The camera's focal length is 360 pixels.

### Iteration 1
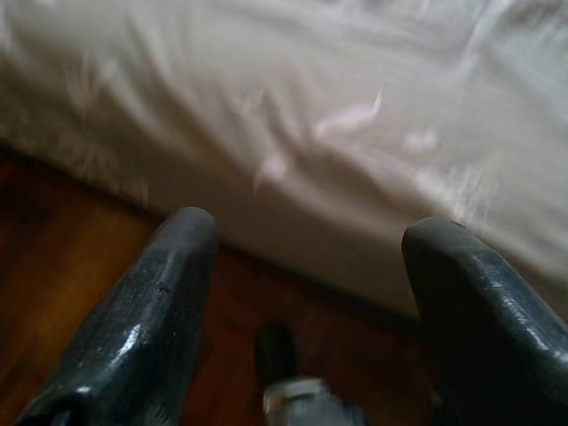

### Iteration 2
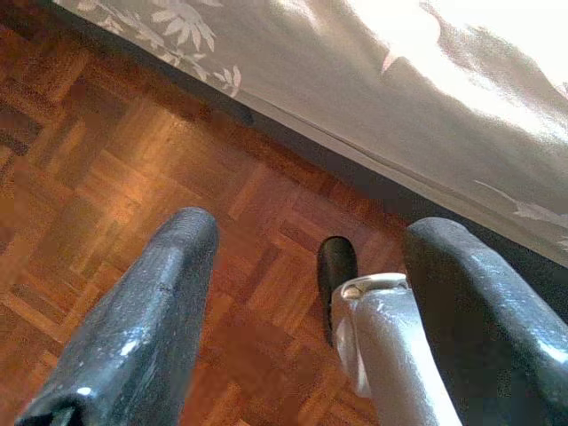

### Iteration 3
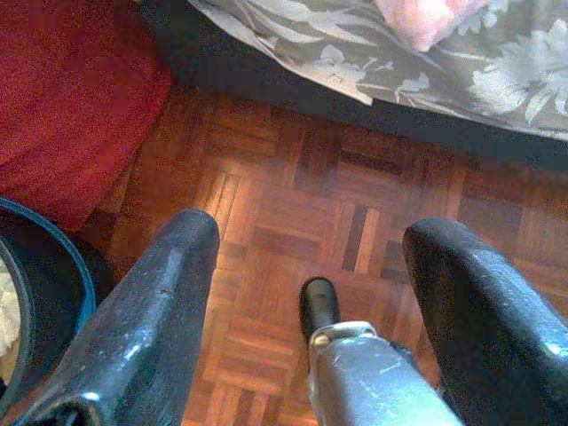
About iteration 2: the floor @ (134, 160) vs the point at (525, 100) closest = the point at (525, 100)
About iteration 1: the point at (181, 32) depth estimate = 346 millimetres
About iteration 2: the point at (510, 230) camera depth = 420 millimetres
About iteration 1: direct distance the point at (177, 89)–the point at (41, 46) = 146 millimetres
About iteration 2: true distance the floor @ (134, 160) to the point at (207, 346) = 396 millimetres
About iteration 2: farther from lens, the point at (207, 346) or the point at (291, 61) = the point at (207, 346)
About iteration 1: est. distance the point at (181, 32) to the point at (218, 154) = 128 millimetres
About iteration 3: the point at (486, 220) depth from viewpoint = 687 millimetres
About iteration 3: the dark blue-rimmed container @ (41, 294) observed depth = 424 millimetres
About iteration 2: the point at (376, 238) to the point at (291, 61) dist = 420 millimetres
